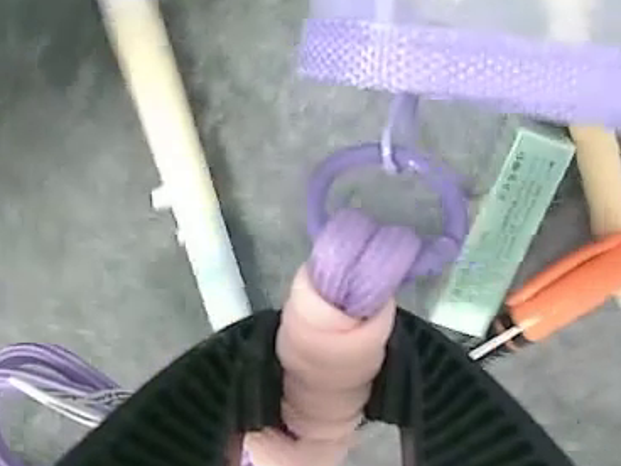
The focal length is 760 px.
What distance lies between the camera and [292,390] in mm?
121

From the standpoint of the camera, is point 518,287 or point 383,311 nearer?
point 383,311

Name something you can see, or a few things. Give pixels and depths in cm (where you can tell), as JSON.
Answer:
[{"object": "orange clip", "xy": [581, 284], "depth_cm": 19.7}, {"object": "ring", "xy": [387, 183]}, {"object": "cream pen", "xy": [167, 125], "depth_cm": 19.8}, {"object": "wooden pencil", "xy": [601, 183], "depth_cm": 19.7}, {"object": "green eraser", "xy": [505, 233], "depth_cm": 19.7}]

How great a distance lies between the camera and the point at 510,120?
200 mm

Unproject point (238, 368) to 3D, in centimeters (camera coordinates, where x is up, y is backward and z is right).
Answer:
(-2.0, -11.4, -1.0)

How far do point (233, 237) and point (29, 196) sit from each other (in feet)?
0.185

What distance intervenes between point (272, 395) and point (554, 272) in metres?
0.109

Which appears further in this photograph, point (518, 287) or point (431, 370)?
point (518, 287)

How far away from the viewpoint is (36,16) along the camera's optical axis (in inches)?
7.81

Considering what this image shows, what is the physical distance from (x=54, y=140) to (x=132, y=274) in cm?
4.3

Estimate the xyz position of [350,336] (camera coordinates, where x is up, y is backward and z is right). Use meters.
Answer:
(-0.016, -0.116, 0.006)

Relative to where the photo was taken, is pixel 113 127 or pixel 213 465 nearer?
pixel 213 465

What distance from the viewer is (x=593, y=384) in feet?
0.757

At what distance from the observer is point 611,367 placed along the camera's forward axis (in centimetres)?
22.8

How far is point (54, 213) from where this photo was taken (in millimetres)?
219

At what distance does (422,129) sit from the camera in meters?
0.204

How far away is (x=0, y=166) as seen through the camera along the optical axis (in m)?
0.215
